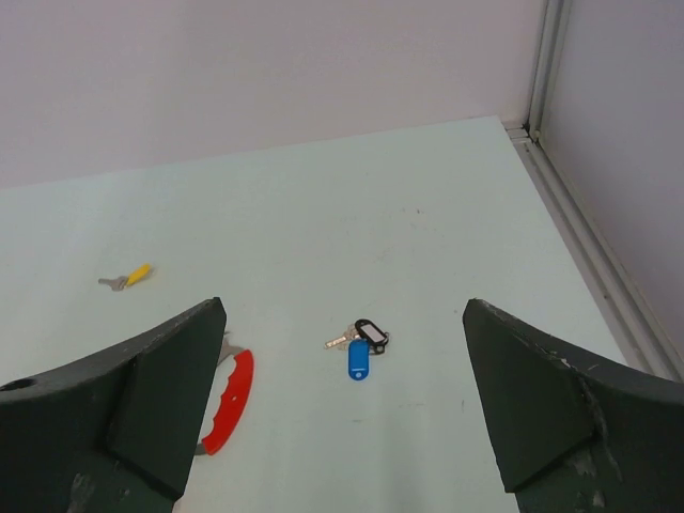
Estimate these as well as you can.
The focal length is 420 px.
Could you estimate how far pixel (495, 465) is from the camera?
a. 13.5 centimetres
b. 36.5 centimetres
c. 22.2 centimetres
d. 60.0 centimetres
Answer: b.
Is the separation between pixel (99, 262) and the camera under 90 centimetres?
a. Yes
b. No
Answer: a.
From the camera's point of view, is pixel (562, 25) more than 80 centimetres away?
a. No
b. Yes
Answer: a.
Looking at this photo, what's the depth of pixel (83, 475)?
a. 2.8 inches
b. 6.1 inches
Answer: a.
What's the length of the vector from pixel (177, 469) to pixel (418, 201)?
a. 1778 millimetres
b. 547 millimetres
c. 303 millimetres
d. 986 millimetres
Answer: b.
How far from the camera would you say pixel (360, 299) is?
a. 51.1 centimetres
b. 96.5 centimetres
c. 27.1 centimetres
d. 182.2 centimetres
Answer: a.
